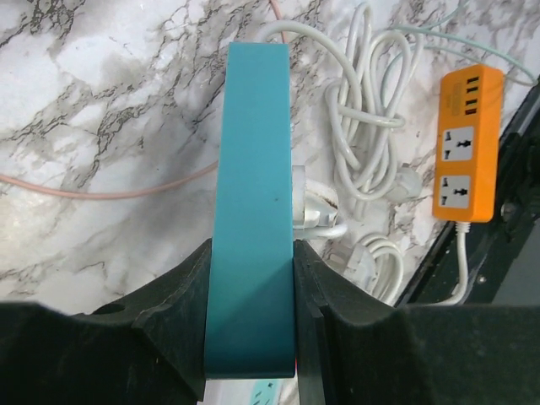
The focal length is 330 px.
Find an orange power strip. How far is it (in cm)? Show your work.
Pixel: (471, 90)
Edges: (463, 221), (473, 66)
Apparent size = sqrt((473 - 463)**2 + (221 - 66)**2) = 155 px
Actual size ~ 15.8 cm
Distance from the camera = focal length * actual size / apparent size = 330 * 15.8 / 155 = 33.6 cm
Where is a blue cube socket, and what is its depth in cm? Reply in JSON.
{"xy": [250, 315], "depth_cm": 11.5}
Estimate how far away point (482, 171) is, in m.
0.328
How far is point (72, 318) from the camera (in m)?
0.042
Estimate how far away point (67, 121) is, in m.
0.202
